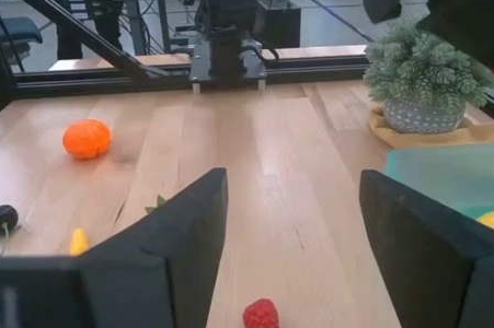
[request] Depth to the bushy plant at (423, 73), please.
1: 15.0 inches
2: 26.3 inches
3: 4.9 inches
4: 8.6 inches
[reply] 1: 15.0 inches
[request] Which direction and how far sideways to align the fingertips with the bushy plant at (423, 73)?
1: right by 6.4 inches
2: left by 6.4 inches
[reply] 1: right by 6.4 inches
